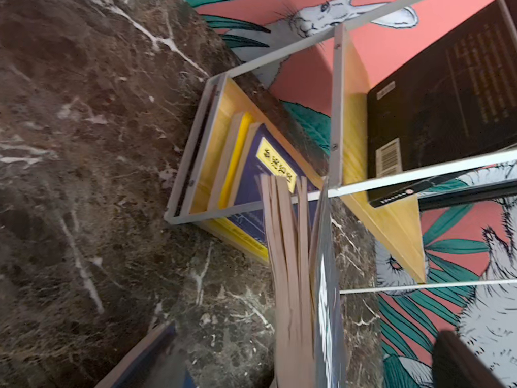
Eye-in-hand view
**Question:** Which direction, right or left, would the dark book at pixel (452, 107) need to go to end up on the other side of the yellow label at pixel (269, 156) as seen by the camera?
A: left B: right
**Answer:** A

**Question:** If the dark book at pixel (452, 107) and the yellow label at pixel (269, 156) are sorted by x with reverse=False, which ends up last, the dark book at pixel (452, 107) or the yellow label at pixel (269, 156)?
A: the yellow label B: the dark book
**Answer:** B

**Question:** Suppose scene points in front of the lens get negative z values. Which object's z is the minimum of the two, the dark book at pixel (452, 107) or the yellow label at pixel (269, 156)?
A: the yellow label B: the dark book
**Answer:** A

**Question:** Suppose you skip the dark book at pixel (452, 107) except when it is farther from the camera than the yellow label at pixel (269, 156). Do you skip the dark book at pixel (452, 107)?
A: no B: yes
**Answer:** B

